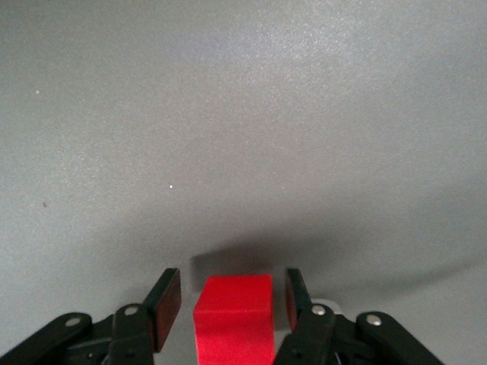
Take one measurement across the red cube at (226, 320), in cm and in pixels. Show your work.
Real span ≈ 3.3 cm
Opposite edges: (193, 321), (273, 319)
Span in the image = √((273 − 193)² + (321 − 319)²) = 80 px
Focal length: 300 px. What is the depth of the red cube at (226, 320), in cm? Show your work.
Depth = focal length × real span / span in the image = 300 × 3.3 / 80 = 12.4 cm
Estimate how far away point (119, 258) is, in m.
0.165
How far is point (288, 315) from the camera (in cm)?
14.2
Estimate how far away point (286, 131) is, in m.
0.152
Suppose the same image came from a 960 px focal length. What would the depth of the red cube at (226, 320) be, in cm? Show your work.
Depth = focal length × real span / span in the image = 960 × 3.3 / 80 = 39.6 cm
